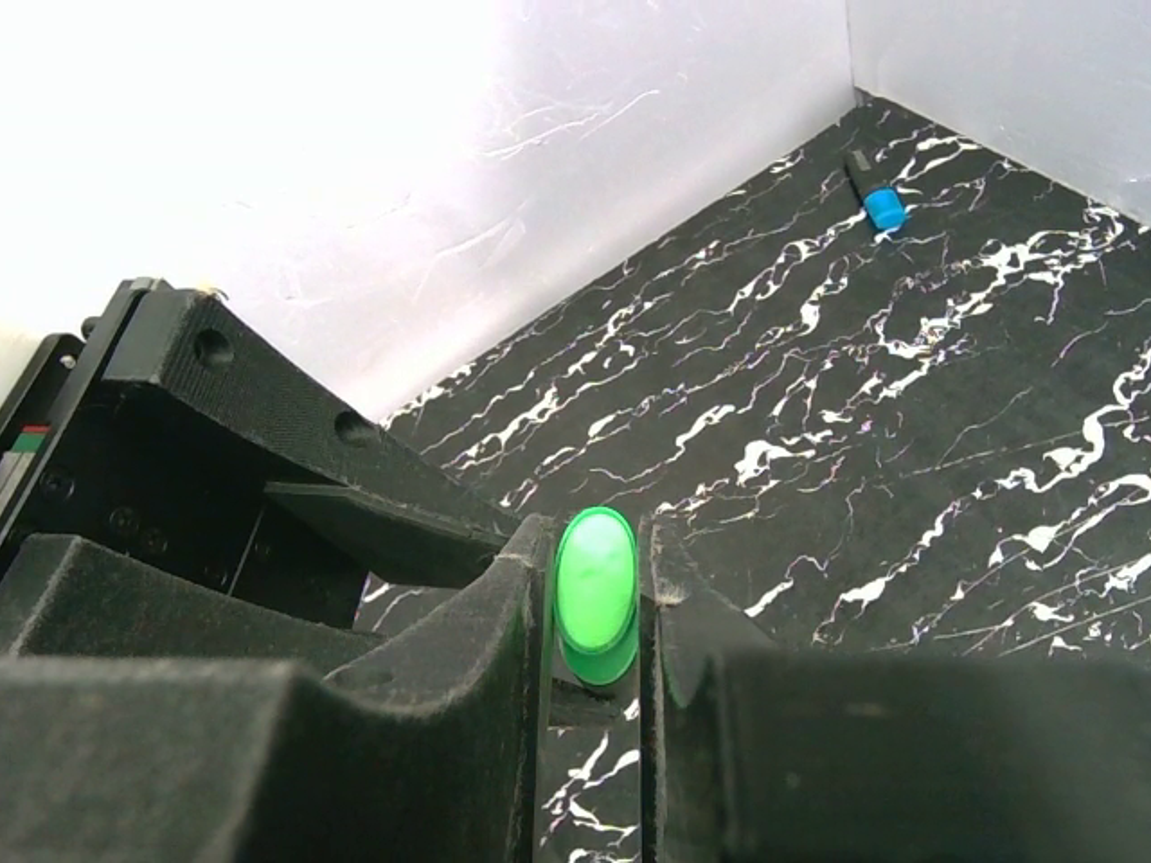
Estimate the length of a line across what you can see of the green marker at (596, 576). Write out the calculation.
Physical size ≈ 3.3 cm
Endpoints: (596, 507), (596, 684)
Size in pixels = 684 - 507 = 177 px
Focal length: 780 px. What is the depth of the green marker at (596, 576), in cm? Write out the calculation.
Depth = focal length · physical size / size in pixels = 780 · 3.3 / 177 = 14.5 cm
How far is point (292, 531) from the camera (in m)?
0.180
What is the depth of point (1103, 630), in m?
0.433
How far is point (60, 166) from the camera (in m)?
0.481
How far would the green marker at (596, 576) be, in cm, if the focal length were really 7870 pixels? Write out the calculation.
Depth = focal length · physical size / size in pixels = 7870 · 3.3 / 177 = 146.7 cm
